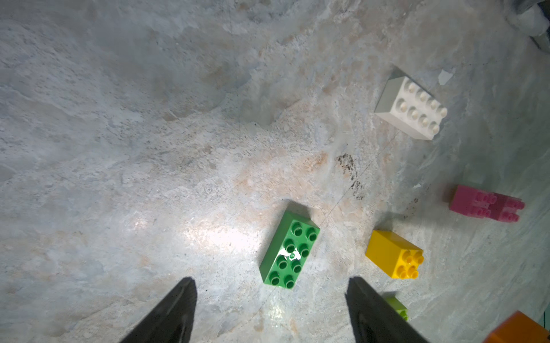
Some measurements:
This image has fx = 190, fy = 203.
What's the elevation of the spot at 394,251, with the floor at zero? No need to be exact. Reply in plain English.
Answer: Measured up from the floor, the spot at 394,251 is at 3 cm.
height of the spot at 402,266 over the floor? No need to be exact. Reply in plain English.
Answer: Relative to the floor, the height of the spot at 402,266 is 4 cm.
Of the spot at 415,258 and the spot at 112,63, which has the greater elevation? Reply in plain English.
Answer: The one that's higher is the spot at 415,258.
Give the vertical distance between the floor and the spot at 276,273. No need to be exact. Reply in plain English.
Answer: Relative to the floor, the height of the spot at 276,273 is 2 cm.
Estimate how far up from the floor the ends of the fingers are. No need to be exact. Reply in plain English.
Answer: The tool tip's height over the floor is 9 cm.
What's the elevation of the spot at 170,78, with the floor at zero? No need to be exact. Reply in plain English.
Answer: Relative to the floor, the height of the spot at 170,78 is 0 cm.
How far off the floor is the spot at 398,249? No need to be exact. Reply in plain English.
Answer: Relative to the floor, the height of the spot at 398,249 is 3 cm.
